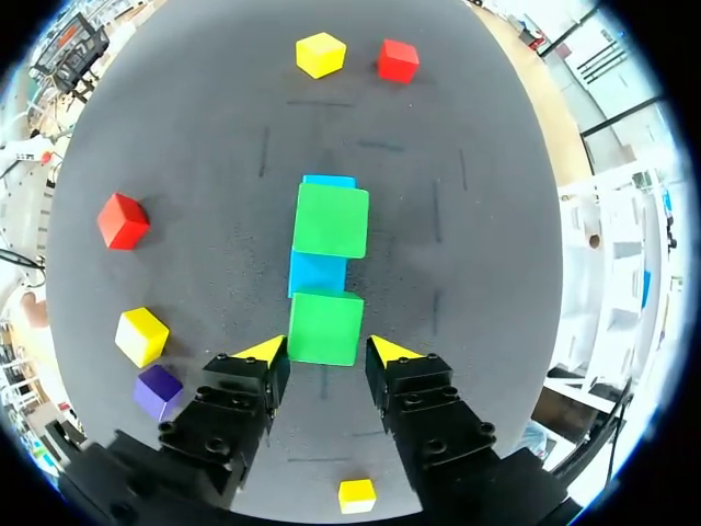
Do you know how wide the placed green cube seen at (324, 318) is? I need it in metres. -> 0.029 metres
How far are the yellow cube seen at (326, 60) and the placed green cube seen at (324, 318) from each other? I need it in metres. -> 0.190 metres
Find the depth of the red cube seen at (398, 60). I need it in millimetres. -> 140 millimetres
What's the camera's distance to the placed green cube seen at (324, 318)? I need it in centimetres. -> 9.2 centimetres
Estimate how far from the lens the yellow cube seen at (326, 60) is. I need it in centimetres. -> 13.9 centimetres
